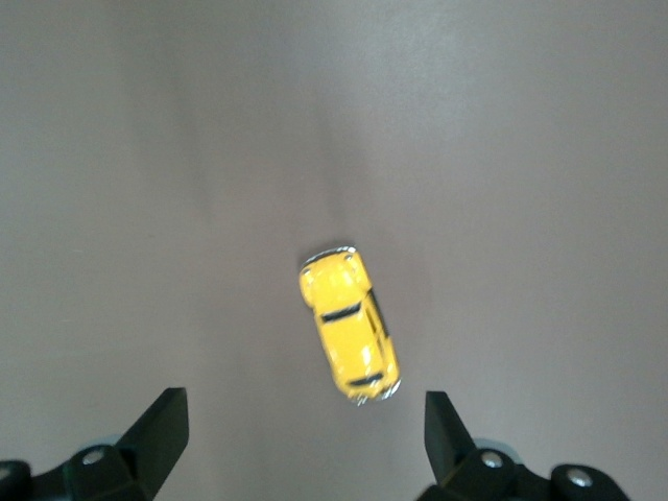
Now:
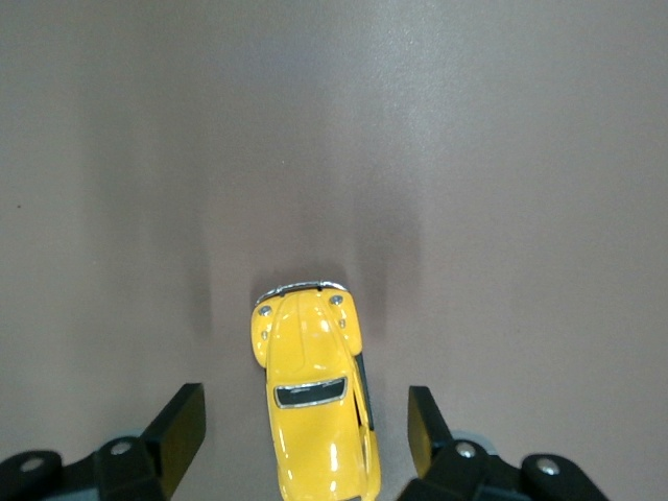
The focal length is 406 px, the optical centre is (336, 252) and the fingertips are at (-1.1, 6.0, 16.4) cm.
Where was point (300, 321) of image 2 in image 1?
[328, 275]
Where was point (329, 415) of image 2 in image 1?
[353, 325]
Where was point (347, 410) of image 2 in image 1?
[363, 321]
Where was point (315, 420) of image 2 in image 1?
[345, 329]
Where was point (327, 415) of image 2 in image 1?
[352, 325]
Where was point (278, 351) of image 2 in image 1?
[317, 294]
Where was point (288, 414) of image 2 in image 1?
[329, 328]
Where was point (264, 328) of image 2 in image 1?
[307, 282]
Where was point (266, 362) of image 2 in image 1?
[311, 303]
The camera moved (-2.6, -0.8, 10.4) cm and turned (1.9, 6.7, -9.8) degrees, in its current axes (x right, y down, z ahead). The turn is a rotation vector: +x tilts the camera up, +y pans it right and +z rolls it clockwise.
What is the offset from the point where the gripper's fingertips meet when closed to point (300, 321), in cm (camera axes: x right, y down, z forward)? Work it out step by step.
In image 1: (328, 275)
Lens distortion: small
Corrected for the turn = (328, 275) rotated by (-1.9, -6.7, 9.8) degrees = (275, 283)
Shift in y = 283 - 321 = -38 px
Pixels from centre = 283 - 252 = 31 px
Depth = (focal length * move down - pixels from centre * move ahead) / shift = (406 * (-0.8) - 31 * 10.4) / (-38) = (-324.8 - 322.4) / (-38) = -647.2 / (-38) = 17.0 cm
Right of the camera = (x - centre x) * depth / focal length = (300 - 336) * 17.0 / 406 = -1.5 cm
Down from the camera = (y - centre y) * depth / focal length = (321 - 252) * 17.0 / 406 = 2.9 cm
From the fingertips = (right, down, depth) - fingertips = (-1.5, 2.9, 17.0) - (-1.1, 6.0, 16.4) = (-0.4, -3.1, 0.6) cm
Between the fingers? no
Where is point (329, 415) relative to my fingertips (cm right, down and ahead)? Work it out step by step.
In image 1: (353, 325)
Lens distortion: small
Corrected for the turn = (353, 325) rotated by (-1.9, -6.7, 9.8) degrees = (292, 337)
Shift in y = 337 - 415 = -78 px
Pixels from centre = 337 - 252 = 85 px
Depth = (focal length * move down - pixels from centre * move ahead) / shift = (406 * (-0.8) - 85 * 10.4) / (-78) = (-324.8 - 884) / (-78) = -1208.8 / (-78) = 15.5 cm
Right of the camera = (x - centre x) * depth / focal length = (329 - 336) * 15.5 / 406 = -0.3 cm
Down from the camera = (y - centre y) * depth / focal length = (415 - 252) * 15.5 / 406 = 6.2 cm
From the fingertips = (right, down, depth) - fingertips = (-0.3, 6.2, 15.5) - (-1.1, 6.0, 16.4) = (0.8, 0.2, -0.9) cm
Between the fingers? yes
